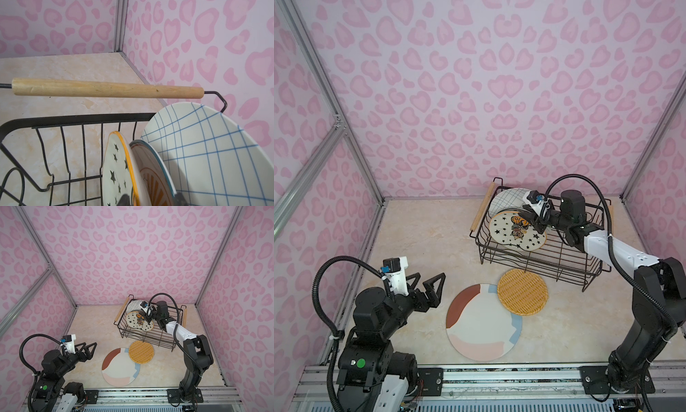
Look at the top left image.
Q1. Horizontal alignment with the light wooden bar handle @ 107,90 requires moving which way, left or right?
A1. Hmm, left.

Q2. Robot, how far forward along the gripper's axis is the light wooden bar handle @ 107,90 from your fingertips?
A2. Approx. 4.7 in.

